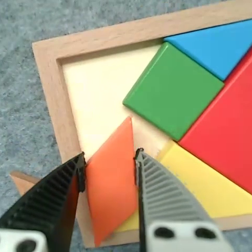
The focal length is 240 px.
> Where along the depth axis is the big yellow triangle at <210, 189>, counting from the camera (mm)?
Its depth is about 128 millimeters.
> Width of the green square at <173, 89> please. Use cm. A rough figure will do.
Just about 3 centimeters.
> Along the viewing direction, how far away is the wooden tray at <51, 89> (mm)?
Depth: 119 millimeters.
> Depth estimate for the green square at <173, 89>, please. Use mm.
Roughly 115 millimeters.
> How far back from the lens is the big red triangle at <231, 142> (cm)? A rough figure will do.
Approximately 12 centimeters.
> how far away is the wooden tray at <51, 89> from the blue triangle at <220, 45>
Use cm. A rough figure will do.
That's roughly 8 centimeters.
